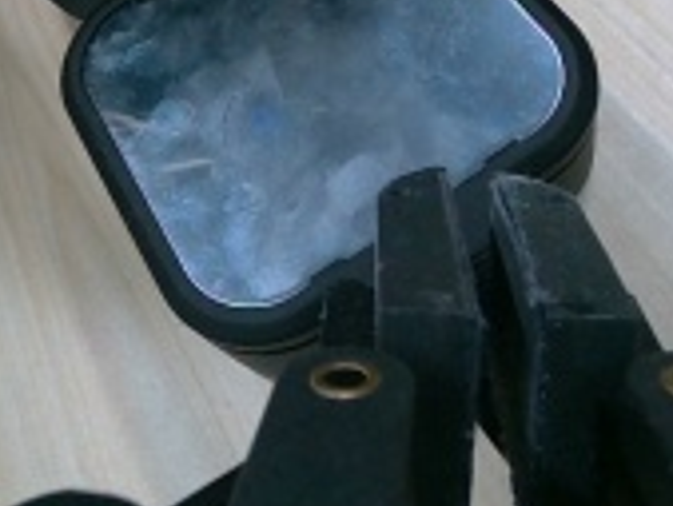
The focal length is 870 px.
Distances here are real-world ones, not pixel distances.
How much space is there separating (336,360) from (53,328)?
182mm

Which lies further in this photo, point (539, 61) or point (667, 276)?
point (667, 276)

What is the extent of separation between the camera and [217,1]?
0.15m

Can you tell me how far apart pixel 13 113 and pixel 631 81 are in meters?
0.18

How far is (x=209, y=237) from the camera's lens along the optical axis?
0.12 meters

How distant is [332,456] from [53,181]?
0.21 m

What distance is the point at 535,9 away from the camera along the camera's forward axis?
0.394ft

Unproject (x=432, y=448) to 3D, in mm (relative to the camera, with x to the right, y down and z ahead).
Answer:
(8, 17, 76)

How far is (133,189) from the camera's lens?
141 millimetres

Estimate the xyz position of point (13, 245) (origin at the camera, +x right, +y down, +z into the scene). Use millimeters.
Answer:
(-91, -3, 252)

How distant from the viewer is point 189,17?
0.482 ft

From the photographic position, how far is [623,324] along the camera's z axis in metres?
0.07

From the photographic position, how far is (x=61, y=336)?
236 millimetres

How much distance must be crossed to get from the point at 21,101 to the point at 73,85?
0.14 metres

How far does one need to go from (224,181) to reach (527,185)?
48 millimetres

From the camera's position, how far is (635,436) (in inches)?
2.62

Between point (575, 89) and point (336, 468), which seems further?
point (575, 89)

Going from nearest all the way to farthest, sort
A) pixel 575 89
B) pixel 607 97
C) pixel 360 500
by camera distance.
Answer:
1. pixel 360 500
2. pixel 575 89
3. pixel 607 97

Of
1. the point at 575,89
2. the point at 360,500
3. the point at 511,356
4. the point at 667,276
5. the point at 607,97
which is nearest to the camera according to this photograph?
the point at 360,500

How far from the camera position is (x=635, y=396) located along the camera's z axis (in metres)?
0.07

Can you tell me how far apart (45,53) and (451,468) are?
0.24m

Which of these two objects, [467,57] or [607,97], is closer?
[467,57]

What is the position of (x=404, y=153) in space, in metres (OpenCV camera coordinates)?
(0.009, -0.013, 0.115)
